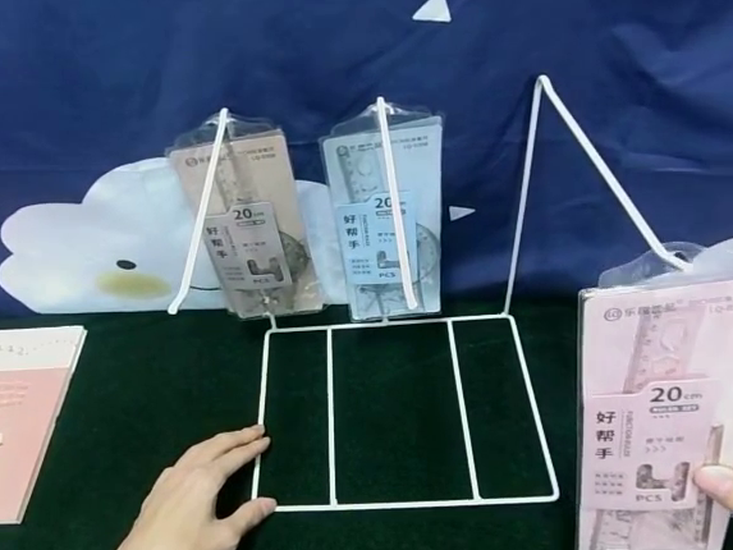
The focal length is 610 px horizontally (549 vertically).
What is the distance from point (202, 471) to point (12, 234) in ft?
1.041

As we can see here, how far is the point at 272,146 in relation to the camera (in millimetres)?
448

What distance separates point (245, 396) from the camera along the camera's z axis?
600 mm

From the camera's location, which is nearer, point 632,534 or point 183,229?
point 632,534

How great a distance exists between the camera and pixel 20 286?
0.653 meters

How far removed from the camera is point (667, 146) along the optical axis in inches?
18.48

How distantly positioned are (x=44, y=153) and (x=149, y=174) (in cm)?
7.8

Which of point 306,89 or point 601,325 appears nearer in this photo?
point 601,325

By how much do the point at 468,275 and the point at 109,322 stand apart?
41.8 cm

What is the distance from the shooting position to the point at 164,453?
1.845 feet

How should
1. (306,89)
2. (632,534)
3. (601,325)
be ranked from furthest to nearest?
(306,89), (632,534), (601,325)

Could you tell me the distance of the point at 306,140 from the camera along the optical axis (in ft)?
1.602

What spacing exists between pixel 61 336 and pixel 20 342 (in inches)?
1.87

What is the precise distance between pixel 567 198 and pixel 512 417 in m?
0.222

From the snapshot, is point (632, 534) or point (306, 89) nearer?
point (632, 534)

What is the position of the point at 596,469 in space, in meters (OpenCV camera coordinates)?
(0.130, 0.123, 0.350)

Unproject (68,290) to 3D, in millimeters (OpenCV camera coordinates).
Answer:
(-324, 18, 647)

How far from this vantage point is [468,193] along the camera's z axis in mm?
551

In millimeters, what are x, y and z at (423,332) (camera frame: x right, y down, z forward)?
(59, 67, 636)

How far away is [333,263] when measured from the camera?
616mm

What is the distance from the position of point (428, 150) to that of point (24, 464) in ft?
1.603

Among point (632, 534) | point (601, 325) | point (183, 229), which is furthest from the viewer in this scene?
point (183, 229)

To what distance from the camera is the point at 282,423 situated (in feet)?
1.888
